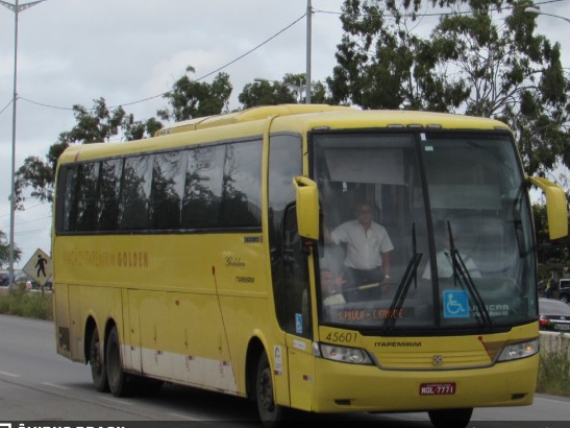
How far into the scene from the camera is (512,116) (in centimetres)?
5586

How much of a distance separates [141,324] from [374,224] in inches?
234

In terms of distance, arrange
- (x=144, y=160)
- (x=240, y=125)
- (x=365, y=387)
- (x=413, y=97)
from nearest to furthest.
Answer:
(x=365, y=387)
(x=240, y=125)
(x=144, y=160)
(x=413, y=97)

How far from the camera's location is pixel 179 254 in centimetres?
1617

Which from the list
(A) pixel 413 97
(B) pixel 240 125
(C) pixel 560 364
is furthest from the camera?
(A) pixel 413 97

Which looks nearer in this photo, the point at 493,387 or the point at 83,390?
the point at 493,387

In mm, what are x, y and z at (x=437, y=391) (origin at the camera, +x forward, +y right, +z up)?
(12244, 1417, -1655)

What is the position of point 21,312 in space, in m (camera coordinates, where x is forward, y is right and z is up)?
(48.14, -9.61, -3.59)

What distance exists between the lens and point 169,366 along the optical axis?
54.6 feet

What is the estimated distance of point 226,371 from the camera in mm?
14869

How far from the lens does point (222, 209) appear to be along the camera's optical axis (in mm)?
14973

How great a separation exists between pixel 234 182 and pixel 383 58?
41958 millimetres

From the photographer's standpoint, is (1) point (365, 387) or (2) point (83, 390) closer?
(1) point (365, 387)

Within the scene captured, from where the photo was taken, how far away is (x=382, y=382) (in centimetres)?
1216

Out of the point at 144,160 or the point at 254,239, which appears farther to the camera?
the point at 144,160

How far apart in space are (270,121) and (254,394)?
9.71 feet

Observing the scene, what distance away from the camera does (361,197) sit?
41.8 feet

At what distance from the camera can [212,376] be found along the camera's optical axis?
15.3 meters

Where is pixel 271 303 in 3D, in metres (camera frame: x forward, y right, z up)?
(13.49, -0.14, -0.91)

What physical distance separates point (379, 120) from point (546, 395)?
27.0 ft

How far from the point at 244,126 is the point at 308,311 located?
3102mm

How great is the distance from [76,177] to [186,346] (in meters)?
5.26

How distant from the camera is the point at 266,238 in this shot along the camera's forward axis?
44.9 feet
